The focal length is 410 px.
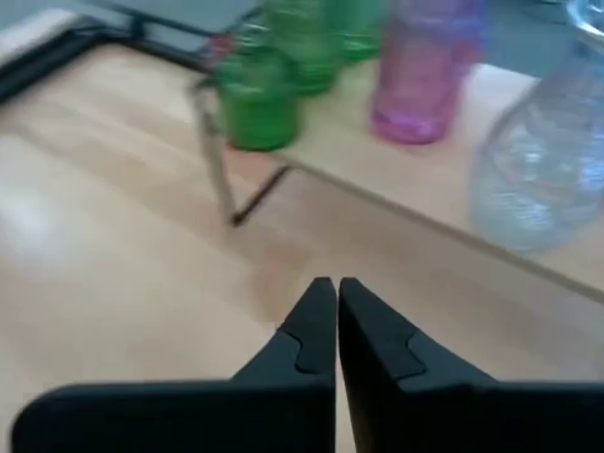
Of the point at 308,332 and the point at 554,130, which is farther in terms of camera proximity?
the point at 554,130

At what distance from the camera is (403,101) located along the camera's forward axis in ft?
0.953

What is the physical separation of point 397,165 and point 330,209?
173mm

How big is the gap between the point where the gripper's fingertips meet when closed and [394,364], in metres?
0.046

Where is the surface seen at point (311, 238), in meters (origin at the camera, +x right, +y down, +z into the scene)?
(0.010, 0.013, 0.445)

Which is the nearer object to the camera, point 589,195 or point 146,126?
point 589,195

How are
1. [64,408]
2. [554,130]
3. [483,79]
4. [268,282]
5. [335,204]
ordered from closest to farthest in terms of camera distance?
[64,408]
[554,130]
[483,79]
[268,282]
[335,204]

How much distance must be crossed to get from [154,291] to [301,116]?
232mm

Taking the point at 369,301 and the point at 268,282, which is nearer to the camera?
the point at 369,301

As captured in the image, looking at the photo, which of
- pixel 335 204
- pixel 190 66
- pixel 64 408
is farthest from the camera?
pixel 190 66

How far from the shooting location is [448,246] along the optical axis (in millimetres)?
433

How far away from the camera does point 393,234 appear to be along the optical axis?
0.443m

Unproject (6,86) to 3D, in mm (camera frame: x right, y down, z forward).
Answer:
(-444, -211, 610)

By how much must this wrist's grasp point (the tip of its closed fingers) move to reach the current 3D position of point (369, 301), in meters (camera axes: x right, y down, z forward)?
(0.003, -0.002, -0.023)

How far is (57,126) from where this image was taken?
0.572 meters

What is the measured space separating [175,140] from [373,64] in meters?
0.291

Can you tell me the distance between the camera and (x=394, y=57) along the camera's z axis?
0.888ft

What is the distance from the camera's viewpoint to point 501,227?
0.790 feet

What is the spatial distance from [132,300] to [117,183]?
0.169 m

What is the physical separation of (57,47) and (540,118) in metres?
0.750

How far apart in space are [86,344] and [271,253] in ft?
0.643

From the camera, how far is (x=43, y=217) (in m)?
0.477

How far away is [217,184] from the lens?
496 mm

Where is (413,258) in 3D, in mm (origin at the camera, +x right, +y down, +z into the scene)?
(116, 33, 425)

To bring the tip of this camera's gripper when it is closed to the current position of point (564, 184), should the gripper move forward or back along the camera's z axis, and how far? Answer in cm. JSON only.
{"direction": "forward", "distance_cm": 9.2}

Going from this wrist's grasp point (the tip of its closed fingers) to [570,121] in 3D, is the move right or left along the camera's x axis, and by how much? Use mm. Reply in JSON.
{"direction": "right", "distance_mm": 114}

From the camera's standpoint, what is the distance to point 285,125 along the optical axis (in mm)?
304
